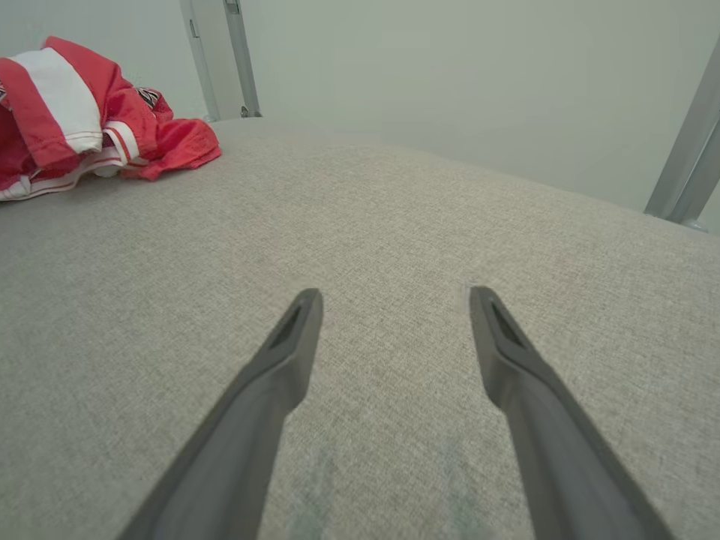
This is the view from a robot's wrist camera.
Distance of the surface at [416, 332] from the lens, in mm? 185
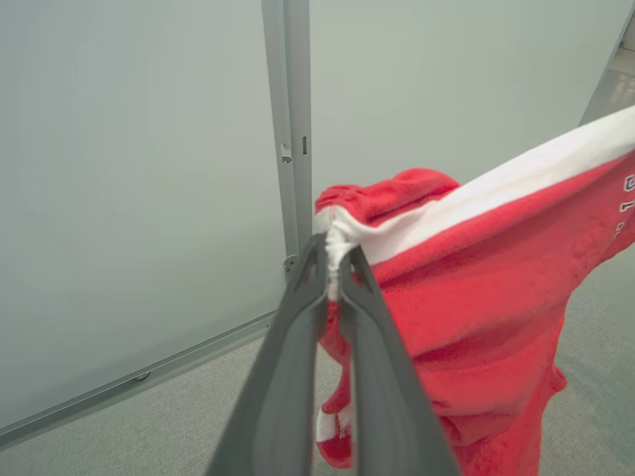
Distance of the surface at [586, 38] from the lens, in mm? 775
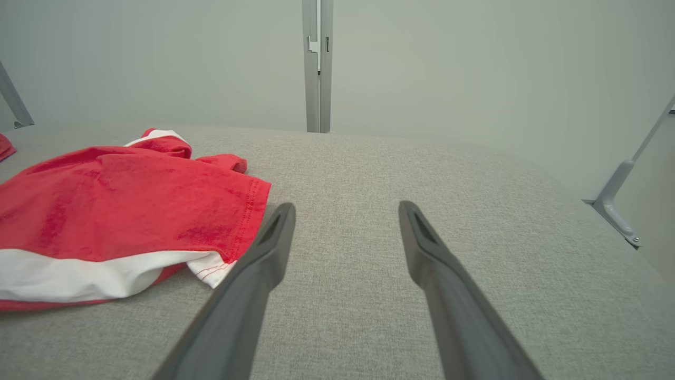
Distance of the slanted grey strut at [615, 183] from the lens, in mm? 817
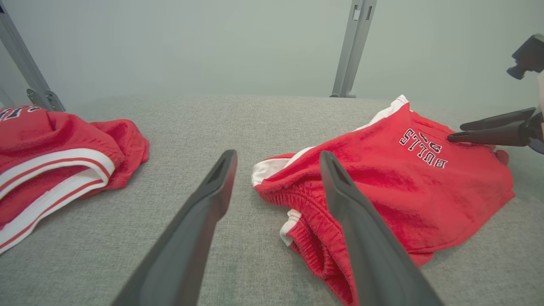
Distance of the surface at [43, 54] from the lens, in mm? 614
